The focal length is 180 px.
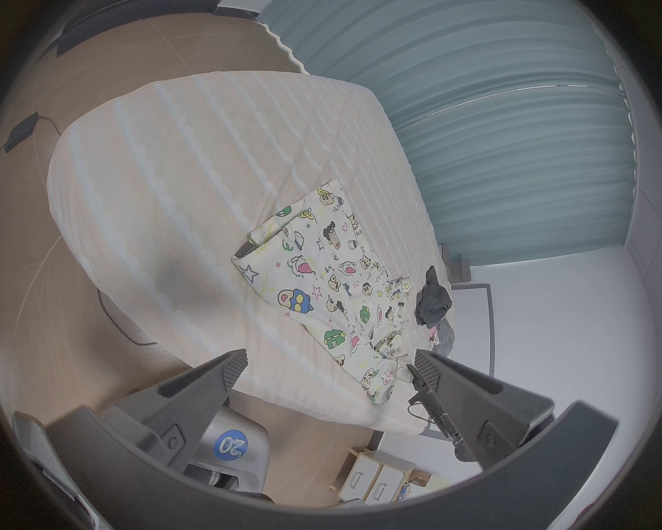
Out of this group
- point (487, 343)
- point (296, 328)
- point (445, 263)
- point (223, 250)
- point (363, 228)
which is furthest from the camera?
point (445, 263)

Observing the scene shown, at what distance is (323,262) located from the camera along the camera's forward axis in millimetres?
337

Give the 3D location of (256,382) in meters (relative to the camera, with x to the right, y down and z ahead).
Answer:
(-0.120, 0.189, 0.243)

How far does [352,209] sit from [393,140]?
2.773 feet

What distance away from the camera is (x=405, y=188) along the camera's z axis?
3.030ft

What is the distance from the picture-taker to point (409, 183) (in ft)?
3.337

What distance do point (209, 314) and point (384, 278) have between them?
47.2 cm

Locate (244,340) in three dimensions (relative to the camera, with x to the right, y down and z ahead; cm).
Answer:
(-12.3, 10.8, 23.0)

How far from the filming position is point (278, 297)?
0.829 ft

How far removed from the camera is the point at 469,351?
120.9cm

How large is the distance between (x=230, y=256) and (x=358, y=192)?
0.417 meters

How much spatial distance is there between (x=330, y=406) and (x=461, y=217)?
1.857 m

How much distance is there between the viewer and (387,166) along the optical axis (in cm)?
76.1

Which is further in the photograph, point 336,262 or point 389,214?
point 389,214

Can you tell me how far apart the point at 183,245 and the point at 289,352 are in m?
0.226

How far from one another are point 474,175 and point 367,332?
1.577 meters

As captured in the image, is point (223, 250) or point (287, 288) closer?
point (223, 250)

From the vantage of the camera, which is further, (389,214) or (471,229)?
(471,229)

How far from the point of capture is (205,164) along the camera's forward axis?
0.668 feet

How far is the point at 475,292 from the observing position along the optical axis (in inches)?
59.85

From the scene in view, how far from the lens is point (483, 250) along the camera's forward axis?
63.17 inches

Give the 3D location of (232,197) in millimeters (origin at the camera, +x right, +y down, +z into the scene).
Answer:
(-145, -98, 234)

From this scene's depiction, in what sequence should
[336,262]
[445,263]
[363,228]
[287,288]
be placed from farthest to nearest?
1. [445,263]
2. [363,228]
3. [336,262]
4. [287,288]
